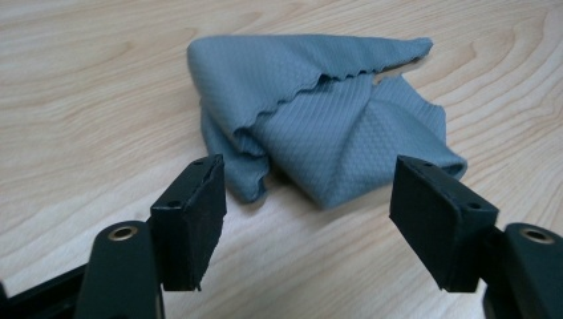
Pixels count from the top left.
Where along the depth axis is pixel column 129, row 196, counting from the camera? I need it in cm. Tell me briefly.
Pixel column 129, row 196 sits 12.9cm from the camera.

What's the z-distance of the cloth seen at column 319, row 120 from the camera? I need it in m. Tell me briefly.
The camera sees the cloth seen at column 319, row 120 at a depth of 0.128m.

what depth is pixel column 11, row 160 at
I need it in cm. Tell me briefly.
Pixel column 11, row 160 appears at a camera distance of 13.2cm.

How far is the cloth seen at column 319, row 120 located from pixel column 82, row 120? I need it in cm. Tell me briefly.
Going straight from the cloth seen at column 319, row 120 to pixel column 82, row 120 covers 12.1cm.

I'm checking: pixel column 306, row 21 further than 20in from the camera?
No.

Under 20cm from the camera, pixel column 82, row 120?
Yes.

